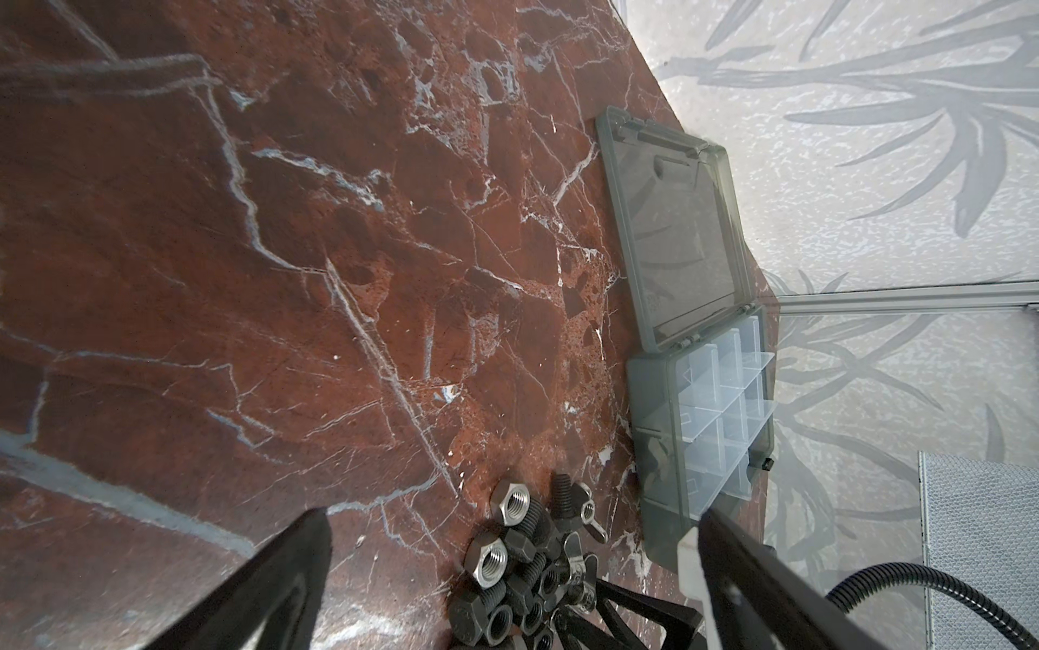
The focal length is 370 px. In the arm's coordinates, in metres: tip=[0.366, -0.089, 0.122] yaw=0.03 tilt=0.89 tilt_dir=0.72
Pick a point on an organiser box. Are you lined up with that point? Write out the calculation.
Organiser box: pixel (683, 269)
Where the gripper would land if lowered straight down: (352, 449)
Gap right in the picture ≈ 0.367 m
Gap up in the picture ≈ 0.128 m
Picture right, in the arm's axes = (cos(yaw), sin(yaw)) = (cos(0.03), sin(0.03)) = (1.000, 0.030)
Picture up, in the arm's axes = (-sin(yaw), cos(yaw)) = (-0.030, 1.000)
Move = gap right × picture right + gap up × picture up = 0.367 × (1.000, 0.030) + 0.128 × (-0.030, 1.000) = (0.363, 0.139) m
Target = tip + move = (0.366, -0.089) + (0.363, 0.139) = (0.729, 0.050) m
Length of the move = √(0.363² + 0.139²) = 0.389 m
Lined up (within 0.02 m)? 0.389 ≥ 0.02, so no
